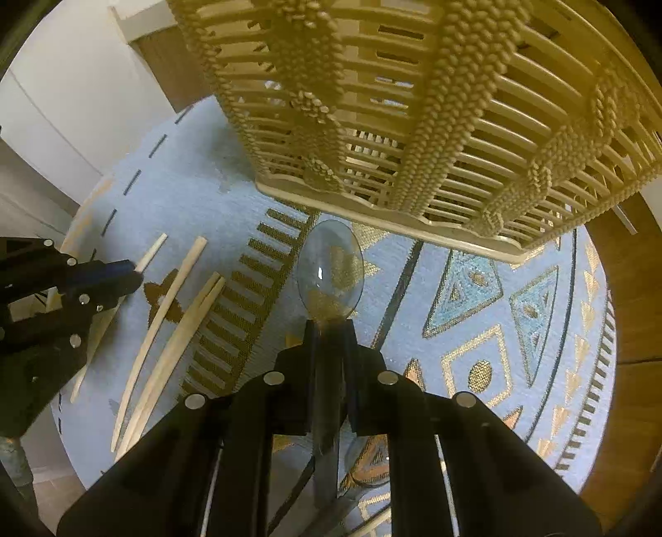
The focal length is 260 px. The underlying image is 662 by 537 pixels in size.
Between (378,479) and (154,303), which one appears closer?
(378,479)

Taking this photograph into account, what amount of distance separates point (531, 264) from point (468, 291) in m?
0.056

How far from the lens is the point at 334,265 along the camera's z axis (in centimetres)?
12.6

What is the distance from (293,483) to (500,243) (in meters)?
0.175

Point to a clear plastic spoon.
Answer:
(331, 269)

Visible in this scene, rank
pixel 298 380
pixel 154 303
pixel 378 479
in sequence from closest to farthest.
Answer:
pixel 298 380, pixel 378 479, pixel 154 303

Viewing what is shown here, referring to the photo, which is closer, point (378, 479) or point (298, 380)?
point (298, 380)

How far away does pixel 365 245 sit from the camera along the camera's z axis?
0.446 ft

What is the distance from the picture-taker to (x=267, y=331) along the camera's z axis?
0.418 ft

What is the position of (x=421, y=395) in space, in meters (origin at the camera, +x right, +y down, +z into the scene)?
(0.029, 0.040, 0.069)

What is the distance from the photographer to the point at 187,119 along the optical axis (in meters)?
0.174

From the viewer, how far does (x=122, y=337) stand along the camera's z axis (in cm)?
12.9

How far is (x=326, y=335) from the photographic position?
0.113 metres

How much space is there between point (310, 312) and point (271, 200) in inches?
2.81

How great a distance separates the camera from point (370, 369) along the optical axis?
85mm

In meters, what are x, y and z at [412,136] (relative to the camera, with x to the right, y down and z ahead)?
(0.026, -0.042, 0.070)

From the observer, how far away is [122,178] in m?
0.164

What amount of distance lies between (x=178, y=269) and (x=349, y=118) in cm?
12.9

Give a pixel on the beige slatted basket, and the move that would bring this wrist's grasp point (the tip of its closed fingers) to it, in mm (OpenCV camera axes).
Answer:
(414,103), offset (22, -82, -72)
